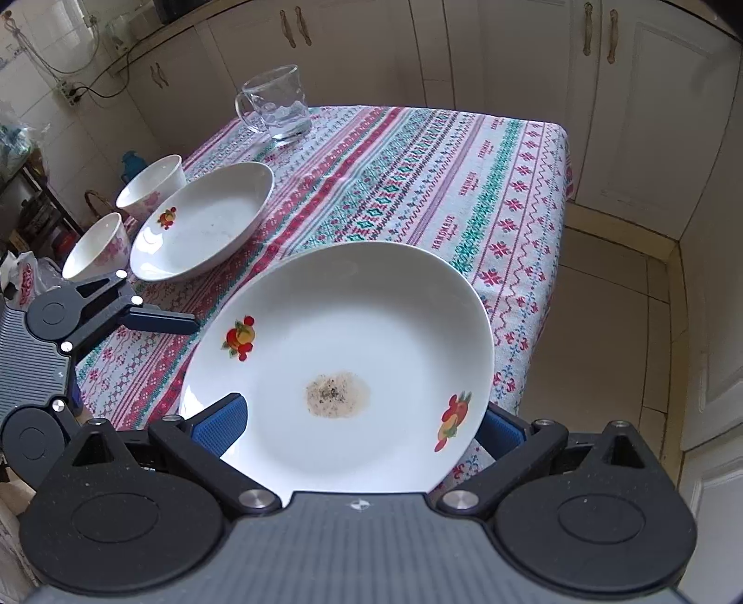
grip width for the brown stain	0.04 metres
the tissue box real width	Not visible
